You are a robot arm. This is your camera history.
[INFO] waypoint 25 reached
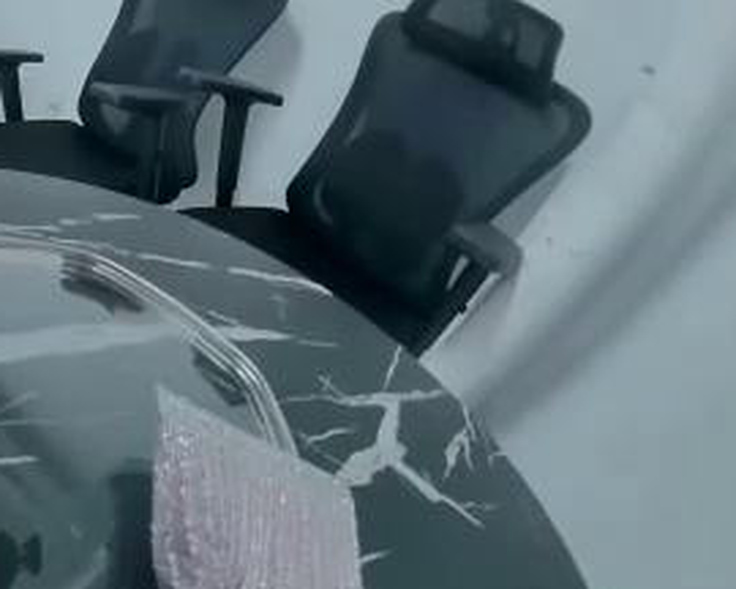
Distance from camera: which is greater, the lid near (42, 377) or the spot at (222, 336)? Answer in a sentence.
My answer is the spot at (222, 336).
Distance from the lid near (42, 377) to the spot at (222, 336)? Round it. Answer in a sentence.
That's roughly 11 centimetres.
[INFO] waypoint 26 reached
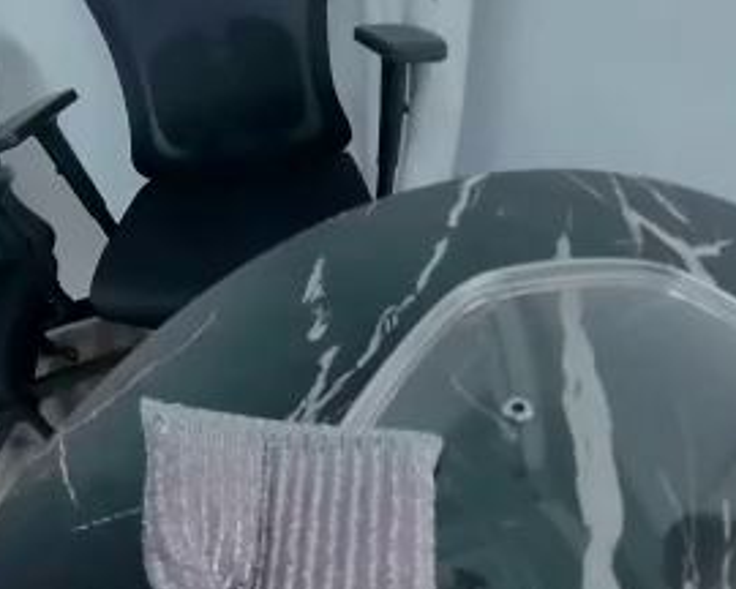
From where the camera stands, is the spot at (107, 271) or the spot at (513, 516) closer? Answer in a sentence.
The spot at (513, 516) sits closer.
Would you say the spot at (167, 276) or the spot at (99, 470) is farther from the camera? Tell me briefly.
The spot at (167, 276).
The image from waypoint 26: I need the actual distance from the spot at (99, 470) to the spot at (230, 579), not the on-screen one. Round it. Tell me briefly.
9 centimetres or so.
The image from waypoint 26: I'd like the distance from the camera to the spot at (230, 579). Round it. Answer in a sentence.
I'd estimate 9 centimetres.
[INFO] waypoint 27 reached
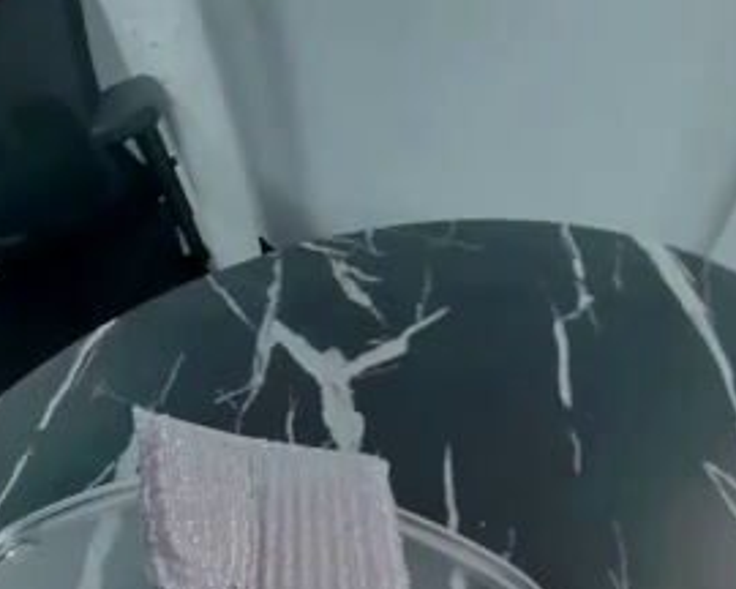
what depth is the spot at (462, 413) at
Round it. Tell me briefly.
Roughly 18 centimetres from the viewpoint.
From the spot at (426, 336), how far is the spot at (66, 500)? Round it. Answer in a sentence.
The distance is about 20 centimetres.
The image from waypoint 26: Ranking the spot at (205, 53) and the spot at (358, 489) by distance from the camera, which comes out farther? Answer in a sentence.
That would be the spot at (205, 53).
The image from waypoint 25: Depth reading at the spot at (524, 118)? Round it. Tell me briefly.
About 91 centimetres.
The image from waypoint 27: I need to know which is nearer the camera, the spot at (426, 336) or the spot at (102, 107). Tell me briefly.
The spot at (426, 336).
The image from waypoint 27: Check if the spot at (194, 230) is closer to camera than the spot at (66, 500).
nope
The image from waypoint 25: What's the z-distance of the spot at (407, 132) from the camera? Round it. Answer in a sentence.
It's about 99 centimetres away.
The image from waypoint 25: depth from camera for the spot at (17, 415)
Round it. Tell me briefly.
Roughly 12 centimetres.
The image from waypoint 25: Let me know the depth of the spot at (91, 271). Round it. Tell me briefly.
Somewhere near 21 centimetres.
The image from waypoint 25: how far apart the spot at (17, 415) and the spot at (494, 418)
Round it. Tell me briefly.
roughly 91 centimetres
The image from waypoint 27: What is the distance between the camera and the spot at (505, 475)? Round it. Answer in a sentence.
It's 16 centimetres away.
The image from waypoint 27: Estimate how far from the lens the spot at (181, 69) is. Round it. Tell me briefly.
Depth: 48 centimetres.
